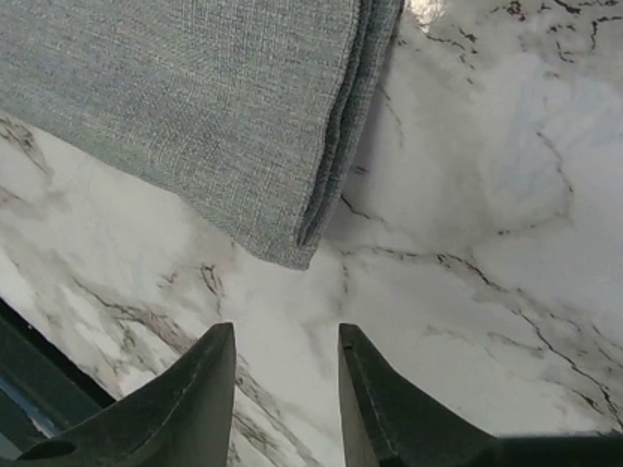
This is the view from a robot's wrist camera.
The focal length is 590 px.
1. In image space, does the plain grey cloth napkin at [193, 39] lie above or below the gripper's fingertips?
above
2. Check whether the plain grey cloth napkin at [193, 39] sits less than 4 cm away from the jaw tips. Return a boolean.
false
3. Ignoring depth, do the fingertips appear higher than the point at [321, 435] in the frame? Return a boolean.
true
